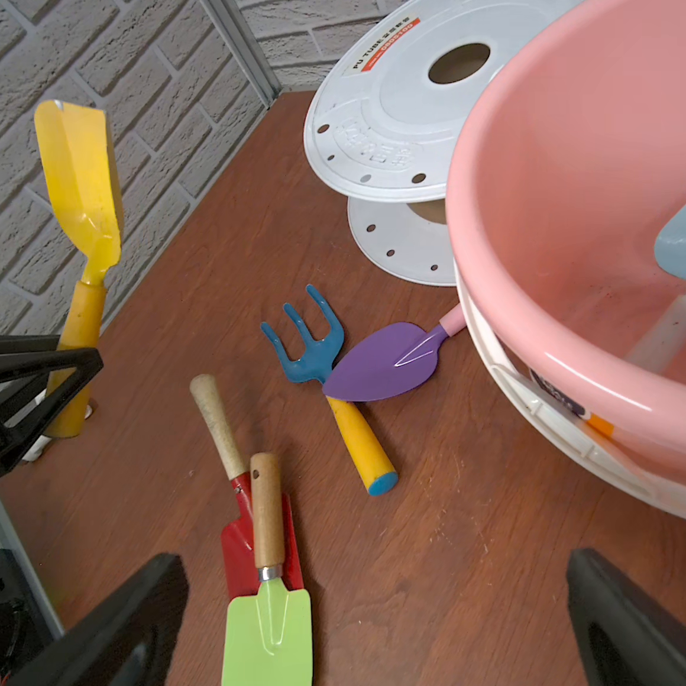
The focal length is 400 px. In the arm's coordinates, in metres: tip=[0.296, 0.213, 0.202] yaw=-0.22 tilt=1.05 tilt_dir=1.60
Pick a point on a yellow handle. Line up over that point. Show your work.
Yellow handle: at (362, 445)
Where the gripper would land: (501, 591)
Error right in the image ≈ -0.088 m
Error up in the image ≈ 0.092 m
Image right, in the arm's axes = (cos(yaw), sin(yaw)) = (cos(-0.22), sin(-0.22)) = (0.976, -0.218)
Image up, in the arm's axes = (-sin(yaw), cos(yaw)) = (0.218, 0.976)
Move = error right * image right + error up * image up = -0.088 * (0.976, -0.218) + 0.092 * (0.218, 0.976) = (-0.066, 0.109) m
Target = tip + move = (0.296, 0.213) + (-0.066, 0.109) = (0.230, 0.322) m
Length of the move = sqrt((-0.066)^2 + 0.109^2) = 0.127 m
Already lined up (within 0.02 m)? 0.127 >= 0.02, so no
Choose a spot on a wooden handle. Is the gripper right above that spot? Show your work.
Wooden handle: at (268, 511)
Where the gripper would land: (501, 591)
Error right in the image ≈ -0.169 m
Error up in the image ≈ 0.051 m
Image right, in the arm's axes = (cos(yaw), sin(yaw)) = (cos(-0.22), sin(-0.22)) = (0.976, -0.218)
Image up, in the arm's axes = (-sin(yaw), cos(yaw)) = (0.218, 0.976)
Move = error right * image right + error up * image up = -0.169 * (0.976, -0.218) + 0.051 * (0.218, 0.976) = (-0.154, 0.087) m
Target = tip + move = (0.296, 0.213) + (-0.154, 0.087) = (0.142, 0.300) m
Length of the move = sqrt((-0.154)^2 + 0.087^2) = 0.177 m
Lined up (within 0.02 m)? 0.177 >= 0.02, so no
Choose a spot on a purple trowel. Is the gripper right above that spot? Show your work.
Purple trowel: at (380, 364)
Where the gripper would land: (501, 591)
Error right in the image ≈ -0.078 m
Error up in the image ≈ 0.163 m
Image right, in the arm's axes = (cos(yaw), sin(yaw)) = (cos(-0.22), sin(-0.22)) = (0.976, -0.218)
Image up, in the arm's axes = (-sin(yaw), cos(yaw)) = (0.218, 0.976)
Move = error right * image right + error up * image up = -0.078 * (0.976, -0.218) + 0.163 * (0.218, 0.976) = (-0.041, 0.176) m
Target = tip + move = (0.296, 0.213) + (-0.041, 0.176) = (0.255, 0.389) m
Length of the move = sqrt((-0.041)^2 + 0.176^2) = 0.181 m
Lined up (within 0.02 m)? 0.181 >= 0.02, so no
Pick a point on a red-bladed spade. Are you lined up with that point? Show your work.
Red-bladed spade: at (235, 546)
Where the gripper would land: (501, 591)
Error right in the image ≈ -0.205 m
Error up in the image ≈ 0.030 m
Image right, in the arm's axes = (cos(yaw), sin(yaw)) = (cos(-0.22), sin(-0.22)) = (0.976, -0.218)
Image up, in the arm's axes = (-sin(yaw), cos(yaw)) = (0.218, 0.976)
Move = error right * image right + error up * image up = -0.205 * (0.976, -0.218) + 0.030 * (0.218, 0.976) = (-0.194, 0.074) m
Target = tip + move = (0.296, 0.213) + (-0.194, 0.074) = (0.102, 0.287) m
Length of the move = sqrt((-0.194)^2 + 0.074^2) = 0.208 m
Lined up (within 0.02 m)? 0.208 >= 0.02, so no
